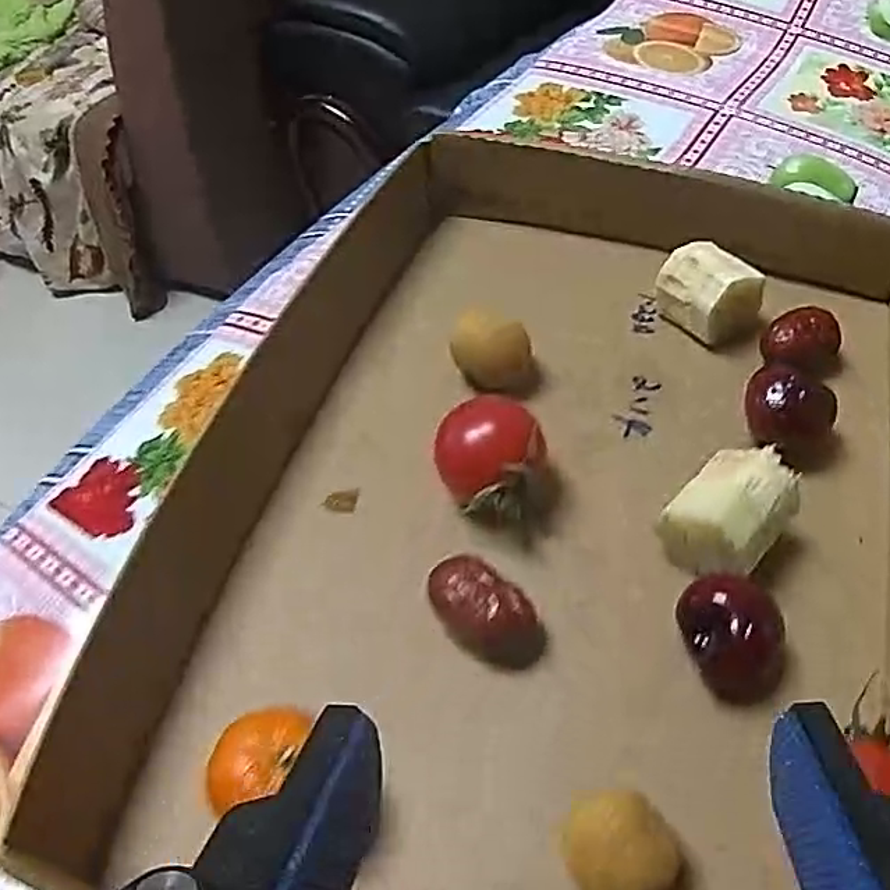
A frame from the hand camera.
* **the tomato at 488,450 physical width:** 32 millimeters
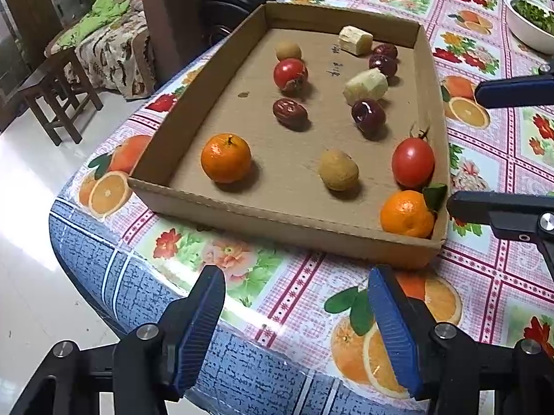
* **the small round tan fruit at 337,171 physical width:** 27 millimeters
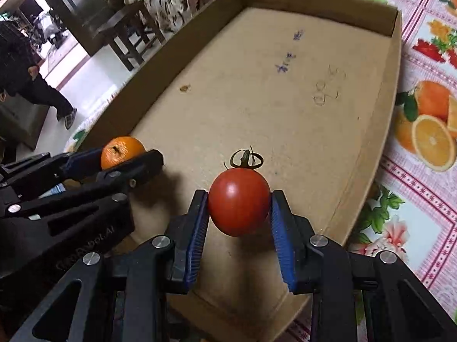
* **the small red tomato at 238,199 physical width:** 29 millimeters
